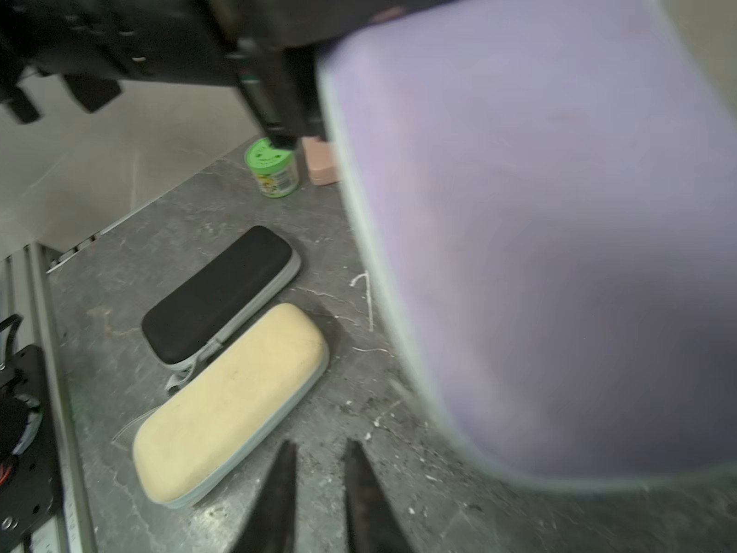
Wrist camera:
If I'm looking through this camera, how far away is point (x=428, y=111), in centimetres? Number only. 8.5
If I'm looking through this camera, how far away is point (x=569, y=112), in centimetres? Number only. 8.4
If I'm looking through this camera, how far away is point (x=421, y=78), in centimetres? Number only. 8.7
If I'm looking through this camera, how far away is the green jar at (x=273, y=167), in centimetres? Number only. 38.8
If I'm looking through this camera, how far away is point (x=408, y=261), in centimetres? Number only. 7.4
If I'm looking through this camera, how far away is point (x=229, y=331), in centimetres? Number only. 29.4
